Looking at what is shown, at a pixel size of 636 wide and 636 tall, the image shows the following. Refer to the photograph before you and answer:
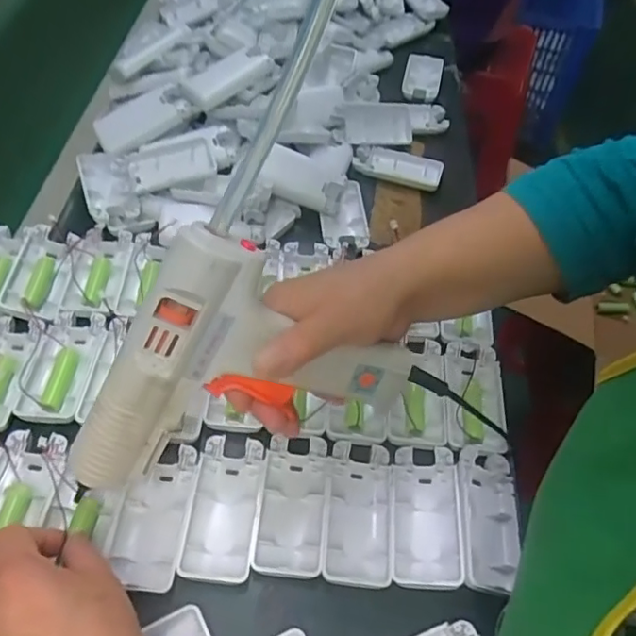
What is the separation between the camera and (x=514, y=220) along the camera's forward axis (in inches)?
14.11

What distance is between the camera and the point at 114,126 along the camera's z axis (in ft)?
1.877

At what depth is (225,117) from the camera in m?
0.605

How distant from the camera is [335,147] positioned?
618 millimetres

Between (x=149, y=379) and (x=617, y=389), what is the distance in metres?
0.243

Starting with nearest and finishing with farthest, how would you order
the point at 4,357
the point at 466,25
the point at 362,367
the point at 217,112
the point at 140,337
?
1. the point at 140,337
2. the point at 362,367
3. the point at 4,357
4. the point at 217,112
5. the point at 466,25

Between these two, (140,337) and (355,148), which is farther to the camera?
(355,148)

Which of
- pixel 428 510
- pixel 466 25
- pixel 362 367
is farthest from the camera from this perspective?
pixel 466 25

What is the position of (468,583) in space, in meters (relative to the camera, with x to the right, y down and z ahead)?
(0.094, 0.166, 0.356)

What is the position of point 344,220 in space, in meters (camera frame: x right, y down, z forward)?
(0.027, -0.099, 0.579)

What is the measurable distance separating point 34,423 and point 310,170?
1.070 ft

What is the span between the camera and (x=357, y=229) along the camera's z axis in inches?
22.18

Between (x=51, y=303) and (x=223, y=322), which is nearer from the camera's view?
(x=223, y=322)

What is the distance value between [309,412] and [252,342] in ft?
0.394

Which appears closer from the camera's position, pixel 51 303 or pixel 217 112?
pixel 51 303

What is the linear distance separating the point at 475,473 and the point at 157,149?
0.423 meters

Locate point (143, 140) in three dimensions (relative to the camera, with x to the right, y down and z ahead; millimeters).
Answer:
(-176, -179, 573)

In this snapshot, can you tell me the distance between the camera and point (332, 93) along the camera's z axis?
0.642 m

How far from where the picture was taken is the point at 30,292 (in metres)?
0.479

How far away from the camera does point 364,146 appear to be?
25.06 inches

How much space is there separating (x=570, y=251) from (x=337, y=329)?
0.159 meters

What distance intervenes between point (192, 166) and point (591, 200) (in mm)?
366

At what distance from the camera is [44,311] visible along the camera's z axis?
0.474 m
